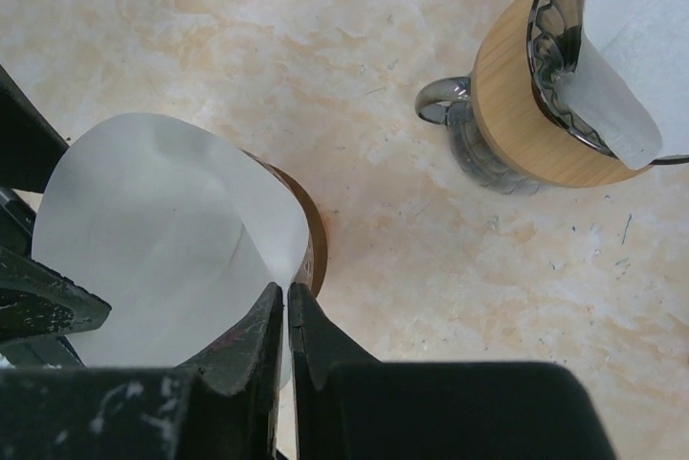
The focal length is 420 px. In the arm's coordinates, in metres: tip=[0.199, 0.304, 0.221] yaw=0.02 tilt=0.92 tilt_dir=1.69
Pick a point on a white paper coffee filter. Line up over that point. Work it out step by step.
White paper coffee filter: at (170, 227)
Spot straight below the gripper: (321, 267)
Error right in the image ≈ -0.043 m
Error up in the image ≈ 0.022 m
Image right, in the arm's axes = (cos(yaw), sin(yaw)) = (cos(0.02), sin(0.02)) = (1.000, 0.020)
Image up, in the arm's axes = (-sin(yaw), cos(yaw)) = (-0.020, 1.000)
Move = error right × image right + error up × image up = -0.043 × (1.000, 0.020) + 0.022 × (-0.020, 1.000) = (-0.043, 0.021) m
Goal = tip + move = (0.199, 0.304) + (-0.043, 0.021) = (0.156, 0.325) m
Distance to move = √((-0.043)² + 0.021²) = 0.048 m
Lined up to begin with (within 0.02 m)? 0.048 ≥ 0.02, so no
